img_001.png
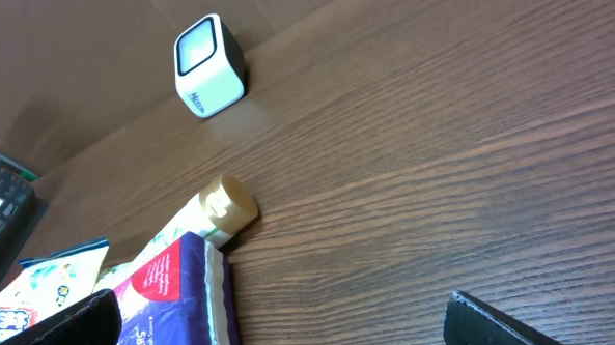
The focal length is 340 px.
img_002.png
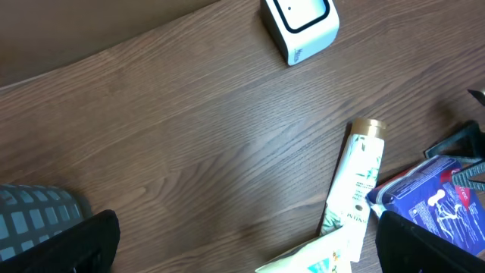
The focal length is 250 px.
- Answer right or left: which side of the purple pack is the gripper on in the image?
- Left
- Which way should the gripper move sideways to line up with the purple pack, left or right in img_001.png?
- Left
